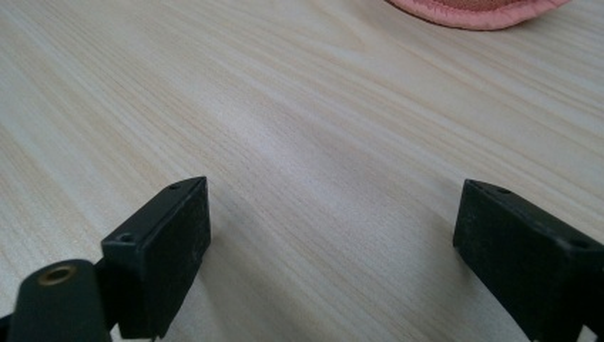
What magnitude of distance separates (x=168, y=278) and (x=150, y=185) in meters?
0.057

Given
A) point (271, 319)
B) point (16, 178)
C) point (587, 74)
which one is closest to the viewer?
point (271, 319)

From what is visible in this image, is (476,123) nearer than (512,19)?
Yes

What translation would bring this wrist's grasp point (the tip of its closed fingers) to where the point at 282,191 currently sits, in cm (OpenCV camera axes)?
(-1.6, -0.1, 0.0)

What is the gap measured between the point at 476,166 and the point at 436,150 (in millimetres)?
16

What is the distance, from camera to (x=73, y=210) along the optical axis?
0.109m

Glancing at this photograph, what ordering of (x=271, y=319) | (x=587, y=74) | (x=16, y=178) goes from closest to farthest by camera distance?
(x=271, y=319) → (x=16, y=178) → (x=587, y=74)

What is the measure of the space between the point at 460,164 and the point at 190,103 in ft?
0.369

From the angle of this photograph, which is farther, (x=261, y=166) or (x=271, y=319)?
(x=261, y=166)

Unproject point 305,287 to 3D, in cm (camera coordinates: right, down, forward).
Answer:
(0.2, 3.6, 9.6)

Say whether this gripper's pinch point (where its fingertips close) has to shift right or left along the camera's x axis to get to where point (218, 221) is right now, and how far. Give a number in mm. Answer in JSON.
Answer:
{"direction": "left", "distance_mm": 37}

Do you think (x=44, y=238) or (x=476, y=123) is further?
(x=476, y=123)

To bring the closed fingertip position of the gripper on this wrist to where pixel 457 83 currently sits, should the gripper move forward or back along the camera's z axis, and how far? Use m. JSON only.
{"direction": "forward", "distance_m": 0.024}

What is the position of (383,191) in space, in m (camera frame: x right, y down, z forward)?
(0.030, 0.007, 0.112)

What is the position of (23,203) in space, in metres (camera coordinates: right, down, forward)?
(-0.100, 0.011, 0.111)

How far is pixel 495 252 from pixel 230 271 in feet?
0.246

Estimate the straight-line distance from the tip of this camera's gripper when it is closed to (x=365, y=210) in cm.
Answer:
1.5

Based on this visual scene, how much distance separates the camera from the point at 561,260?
0.057m

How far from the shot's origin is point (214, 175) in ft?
0.379

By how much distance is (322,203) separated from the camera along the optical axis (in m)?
0.110

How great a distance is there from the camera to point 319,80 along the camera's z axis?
13.8cm

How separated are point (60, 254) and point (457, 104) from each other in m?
0.160

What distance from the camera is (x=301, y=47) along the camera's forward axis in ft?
0.483

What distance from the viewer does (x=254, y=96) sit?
13.3cm

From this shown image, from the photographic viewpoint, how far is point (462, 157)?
11.9 centimetres

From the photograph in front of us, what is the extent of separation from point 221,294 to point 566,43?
0.189 m

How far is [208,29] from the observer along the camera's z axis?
15.4 centimetres
